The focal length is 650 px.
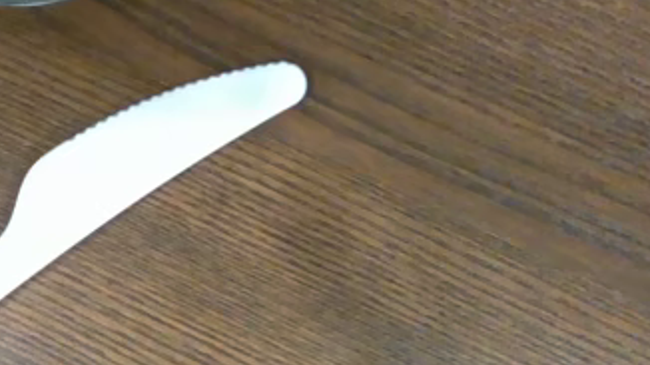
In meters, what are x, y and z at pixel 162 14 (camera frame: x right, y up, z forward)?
(-0.042, 0.043, 0.162)

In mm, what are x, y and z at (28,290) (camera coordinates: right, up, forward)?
(-74, -27, 154)

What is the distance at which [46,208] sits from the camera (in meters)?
0.15

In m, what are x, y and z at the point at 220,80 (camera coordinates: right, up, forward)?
(-0.026, 0.025, 0.160)

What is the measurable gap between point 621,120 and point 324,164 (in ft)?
0.25

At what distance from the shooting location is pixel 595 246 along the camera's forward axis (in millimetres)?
168

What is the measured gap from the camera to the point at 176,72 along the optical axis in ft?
0.53

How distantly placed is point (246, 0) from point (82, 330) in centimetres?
9.2

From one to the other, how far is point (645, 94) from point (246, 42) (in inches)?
4.01

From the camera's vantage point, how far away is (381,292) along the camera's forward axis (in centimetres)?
16.3

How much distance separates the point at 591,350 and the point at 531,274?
0.02 m

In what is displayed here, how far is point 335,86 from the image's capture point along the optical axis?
0.17 m

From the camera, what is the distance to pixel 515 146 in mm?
168

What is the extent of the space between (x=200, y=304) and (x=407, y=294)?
0.168 feet

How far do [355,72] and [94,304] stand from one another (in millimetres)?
87

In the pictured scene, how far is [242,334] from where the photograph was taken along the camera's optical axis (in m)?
0.16

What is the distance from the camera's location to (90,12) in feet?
0.53

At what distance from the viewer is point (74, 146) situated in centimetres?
15.5
